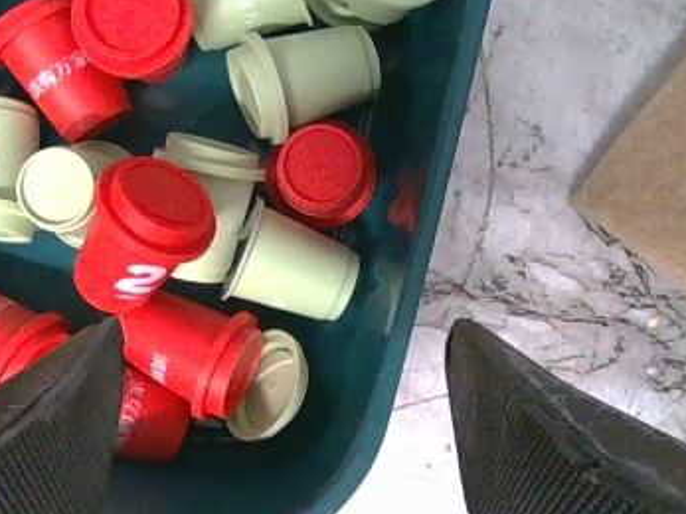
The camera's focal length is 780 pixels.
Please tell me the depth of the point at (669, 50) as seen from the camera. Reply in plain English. In camera coordinates, the point at (669, 50) has a depth of 280 mm.
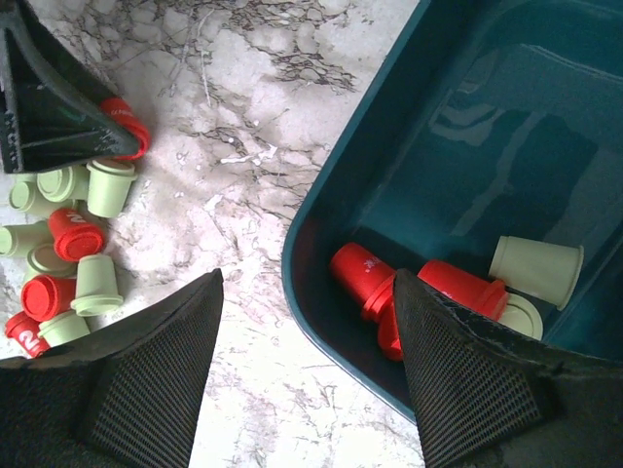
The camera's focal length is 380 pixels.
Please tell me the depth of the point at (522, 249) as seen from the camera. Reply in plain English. In camera coordinates, the point at (522, 249) has a depth of 194 mm.
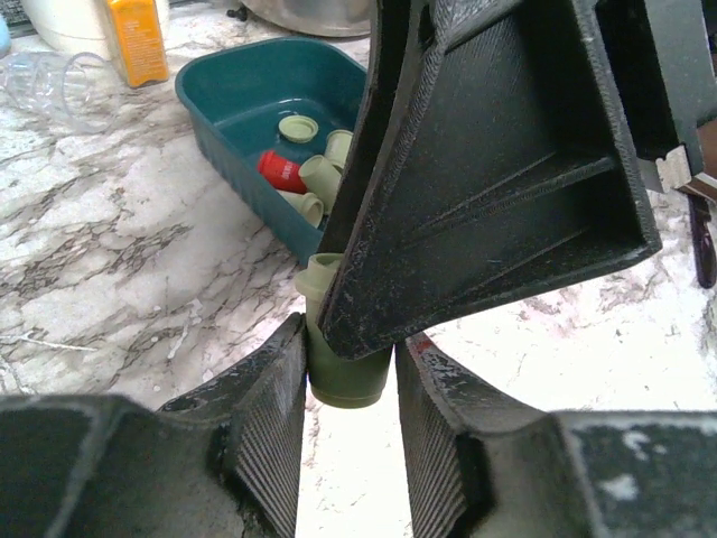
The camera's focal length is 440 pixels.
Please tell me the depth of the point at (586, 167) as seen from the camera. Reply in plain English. In camera coordinates, the point at (586, 167) has a depth of 88 mm.
